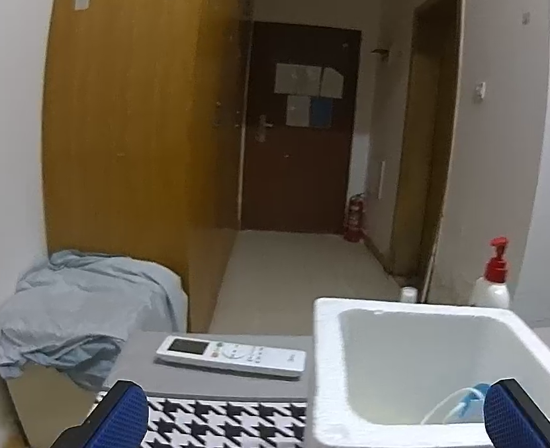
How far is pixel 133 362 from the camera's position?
19.42 inches

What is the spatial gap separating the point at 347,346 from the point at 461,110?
6.589 feet

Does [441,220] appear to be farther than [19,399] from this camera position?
Yes

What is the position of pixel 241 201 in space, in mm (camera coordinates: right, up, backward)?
(-332, 218, -4000)

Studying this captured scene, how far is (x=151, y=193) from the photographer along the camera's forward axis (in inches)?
55.45

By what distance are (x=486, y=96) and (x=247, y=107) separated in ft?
8.194

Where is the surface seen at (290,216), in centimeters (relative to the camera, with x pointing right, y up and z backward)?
(15.0, 7.5, -403.8)

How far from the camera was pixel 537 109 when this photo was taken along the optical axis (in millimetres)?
1292

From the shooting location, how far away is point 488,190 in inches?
66.00

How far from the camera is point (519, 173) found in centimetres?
141.7

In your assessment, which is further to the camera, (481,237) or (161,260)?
(481,237)

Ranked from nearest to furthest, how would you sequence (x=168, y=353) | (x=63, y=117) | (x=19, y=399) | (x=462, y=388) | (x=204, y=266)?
1. (x=462, y=388)
2. (x=168, y=353)
3. (x=19, y=399)
4. (x=63, y=117)
5. (x=204, y=266)

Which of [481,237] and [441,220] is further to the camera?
[441,220]

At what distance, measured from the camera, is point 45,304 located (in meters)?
1.118

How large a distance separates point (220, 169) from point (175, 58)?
3.558ft

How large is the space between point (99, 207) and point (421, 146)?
7.348 ft

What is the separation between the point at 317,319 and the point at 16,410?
1265 millimetres

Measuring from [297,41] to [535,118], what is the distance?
2.805m

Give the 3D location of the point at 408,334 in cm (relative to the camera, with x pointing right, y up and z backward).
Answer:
(10.9, -9.0, -31.5)

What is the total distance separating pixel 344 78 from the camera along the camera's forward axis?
373.0 cm

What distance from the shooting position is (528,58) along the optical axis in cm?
132.7

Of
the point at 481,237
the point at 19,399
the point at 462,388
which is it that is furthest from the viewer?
the point at 481,237

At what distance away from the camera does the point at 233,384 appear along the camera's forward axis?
1.522 ft
